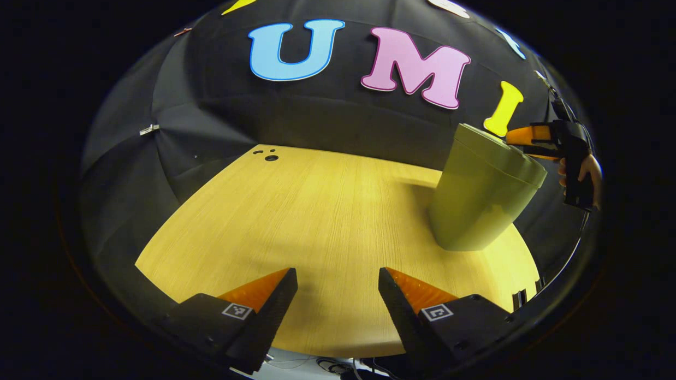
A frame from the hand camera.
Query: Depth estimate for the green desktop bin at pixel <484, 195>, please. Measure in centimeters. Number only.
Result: 23.7
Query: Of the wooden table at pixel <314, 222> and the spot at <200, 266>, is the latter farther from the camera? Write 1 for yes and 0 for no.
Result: 0
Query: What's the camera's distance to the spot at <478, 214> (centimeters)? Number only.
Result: 26.0
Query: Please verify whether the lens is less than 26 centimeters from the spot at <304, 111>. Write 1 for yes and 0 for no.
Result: 0
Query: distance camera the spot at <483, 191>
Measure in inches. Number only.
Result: 9.3
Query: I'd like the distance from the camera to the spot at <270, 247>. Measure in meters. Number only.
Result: 0.319
